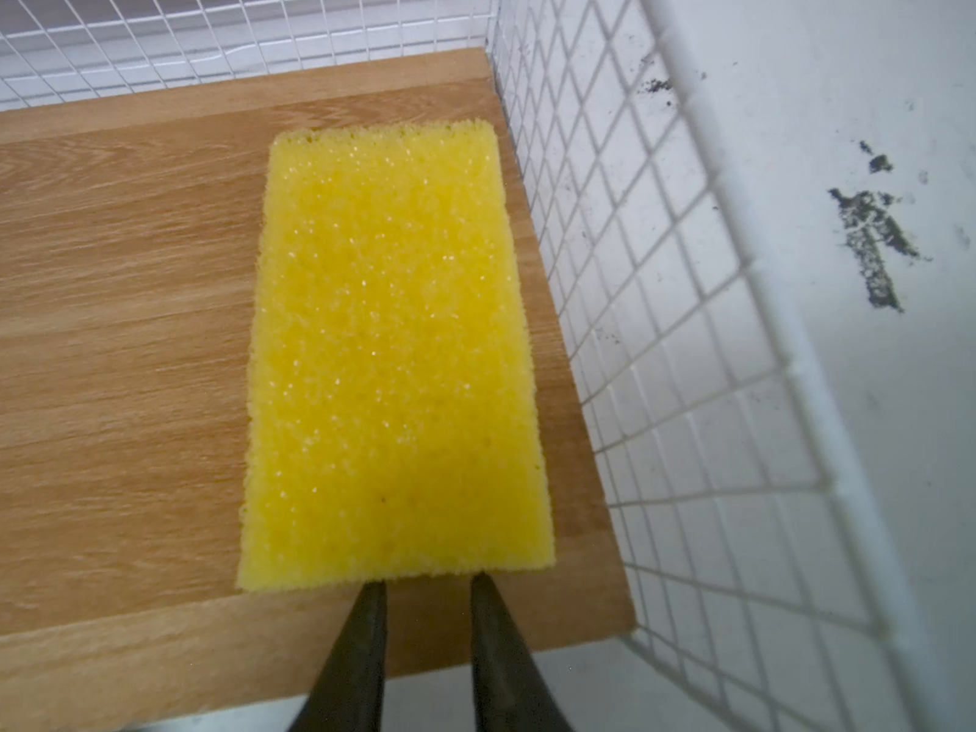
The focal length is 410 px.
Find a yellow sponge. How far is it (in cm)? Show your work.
Location: (394, 354)
Opposite edges: (365, 127), (397, 578)
Apparent span = sqrt((397 - 365)^2 + (578 - 127)^2) = 452 px
Real span: about 11.4 cm
Depth = focal length * real span / apparent span = 410 * 11.4 / 452 = 10.3 cm
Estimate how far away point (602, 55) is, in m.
0.084
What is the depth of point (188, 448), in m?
0.115
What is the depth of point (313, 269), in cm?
10.8
